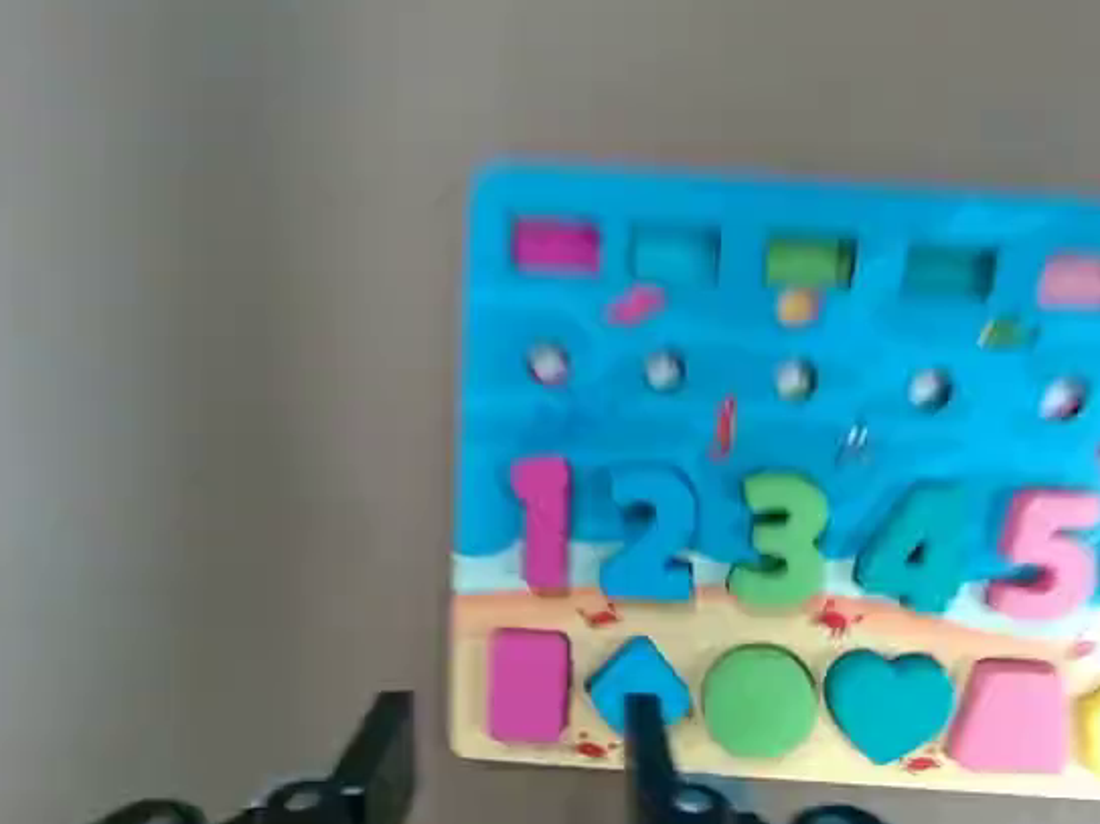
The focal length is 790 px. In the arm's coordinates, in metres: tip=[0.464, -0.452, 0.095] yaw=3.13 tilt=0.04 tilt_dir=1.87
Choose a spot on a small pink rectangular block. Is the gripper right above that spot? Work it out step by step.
Small pink rectangular block: at (529, 667)
Where the gripper would land: (536, 599)
Error right in the image ≈ -0.002 m
Error up in the image ≈ -0.020 m
Image right, in the arm's axes = (cos(yaw), sin(yaw)) = (cos(3.13), sin(3.13)) = (-1.000, 0.012)
Image up, in the arm's axes = (-sin(yaw), cos(yaw)) = (-0.012, -1.000)
Move = error right * image right + error up * image up = -0.002 * (-1.000, 0.012) + (-0.020) * (-0.012, -1.000) = (0.002, 0.020) m
Goal = tip + move = (0.464, -0.452) + (0.002, 0.020) = (0.466, -0.432) m
Distance to move = sqrt(0.002^2 + 0.020^2) = 0.02010 m
Lined up (within 0.02 m)? 0.02010 >= 0.02, so no
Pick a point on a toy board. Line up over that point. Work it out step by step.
Toy board: at (831, 470)
Where the gripper would land: (536, 599)
Error right in the image ≈ 0.086 m
Error up in the image ≈ 0.039 m
Image right, in the arm's axes = (cos(yaw), sin(yaw)) = (cos(3.13), sin(3.13)) = (-1.000, 0.012)
Image up, in the arm's axes = (-sin(yaw), cos(yaw)) = (-0.012, -1.000)
Move = error right * image right + error up * image up = 0.086 * (-1.000, 0.012) + 0.039 * (-0.012, -1.000) = (-0.086, -0.038) m
Goal = tip + move = (0.464, -0.452) + (-0.086, -0.038) = (0.378, -0.490) m
Distance to move = sqrt((-0.086)^2 + (-0.038)^2) = 0.094 m
Lined up before the move (within 0.02 m)? 0.094 >= 0.02, so no
